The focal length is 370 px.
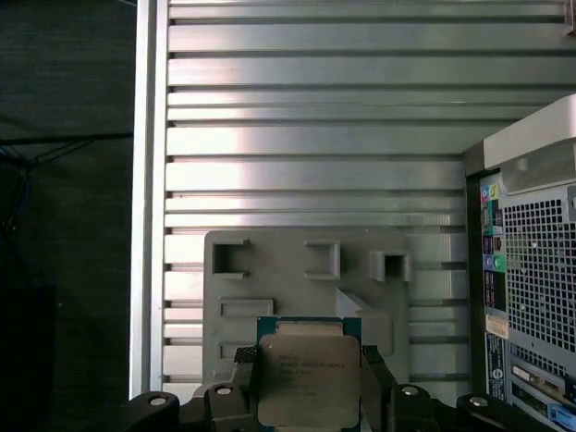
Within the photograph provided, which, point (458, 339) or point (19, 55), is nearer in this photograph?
point (458, 339)

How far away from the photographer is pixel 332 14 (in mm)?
419

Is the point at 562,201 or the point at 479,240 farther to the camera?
the point at 479,240

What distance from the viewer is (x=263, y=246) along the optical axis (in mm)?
394

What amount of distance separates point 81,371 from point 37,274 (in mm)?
359

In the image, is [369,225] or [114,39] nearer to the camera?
[369,225]

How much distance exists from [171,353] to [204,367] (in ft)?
0.133

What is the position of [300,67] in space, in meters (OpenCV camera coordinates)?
(0.014, -0.168, 0.414)

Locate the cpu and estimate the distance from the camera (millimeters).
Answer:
(308, 376), 151 millimeters

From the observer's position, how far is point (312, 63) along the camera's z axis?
0.415 meters

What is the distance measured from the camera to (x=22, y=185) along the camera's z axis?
3.782 feet

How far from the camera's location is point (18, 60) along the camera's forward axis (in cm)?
130.8

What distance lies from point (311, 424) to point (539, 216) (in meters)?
0.255

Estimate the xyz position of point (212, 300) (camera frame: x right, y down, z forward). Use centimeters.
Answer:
(-8.0, 8.9, 38.9)

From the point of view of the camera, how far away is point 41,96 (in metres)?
1.295

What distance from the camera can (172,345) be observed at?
15.52 inches

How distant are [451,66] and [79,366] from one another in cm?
135.5

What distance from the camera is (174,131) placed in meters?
0.410
